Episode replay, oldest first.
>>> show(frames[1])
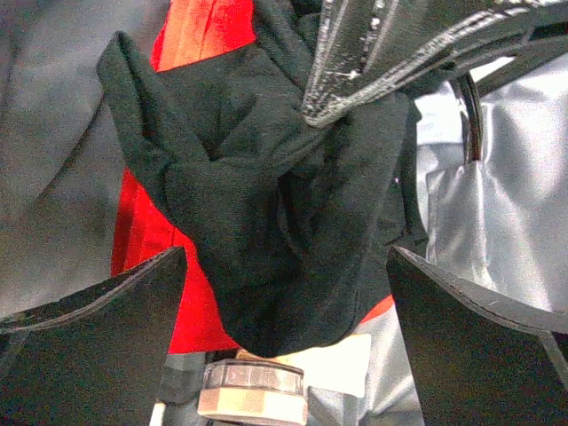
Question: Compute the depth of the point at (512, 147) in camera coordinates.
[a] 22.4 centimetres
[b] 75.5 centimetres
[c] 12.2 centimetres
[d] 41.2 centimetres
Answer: d

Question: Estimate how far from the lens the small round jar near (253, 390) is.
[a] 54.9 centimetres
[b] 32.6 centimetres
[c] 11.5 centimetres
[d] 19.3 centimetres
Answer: d

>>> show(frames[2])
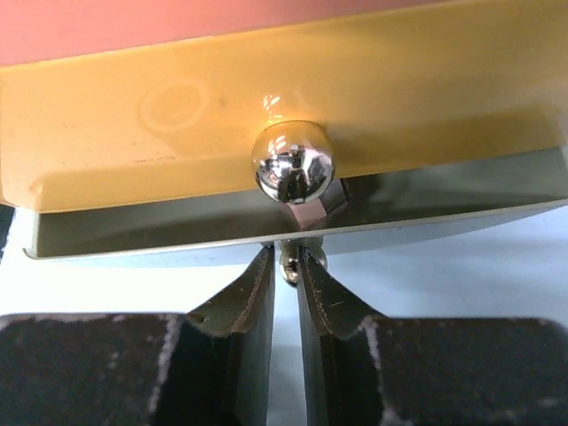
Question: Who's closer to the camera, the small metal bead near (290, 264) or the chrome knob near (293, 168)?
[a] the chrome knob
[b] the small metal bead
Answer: a

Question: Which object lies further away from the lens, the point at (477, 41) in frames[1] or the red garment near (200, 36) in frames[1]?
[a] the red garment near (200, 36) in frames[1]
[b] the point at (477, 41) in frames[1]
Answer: a

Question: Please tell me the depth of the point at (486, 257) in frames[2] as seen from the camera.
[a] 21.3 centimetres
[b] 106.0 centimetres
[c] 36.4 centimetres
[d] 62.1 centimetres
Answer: a

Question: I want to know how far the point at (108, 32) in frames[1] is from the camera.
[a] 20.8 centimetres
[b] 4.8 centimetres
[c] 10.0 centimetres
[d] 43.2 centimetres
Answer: a

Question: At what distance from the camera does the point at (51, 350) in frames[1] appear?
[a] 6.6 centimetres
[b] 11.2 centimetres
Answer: a

